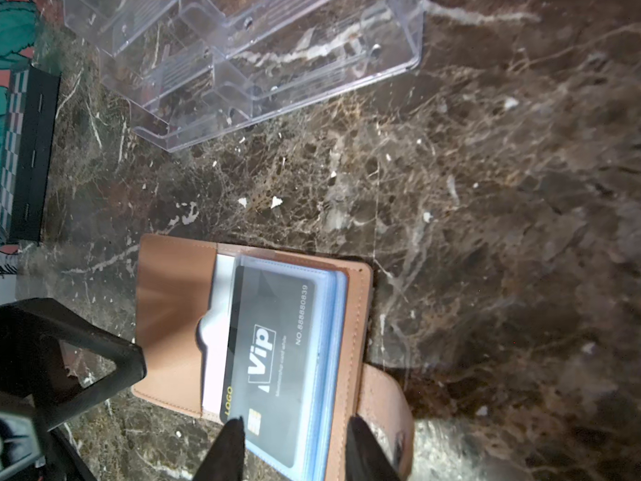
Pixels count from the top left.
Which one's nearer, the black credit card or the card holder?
That would be the black credit card.
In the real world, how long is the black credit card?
Roughly 0.086m.
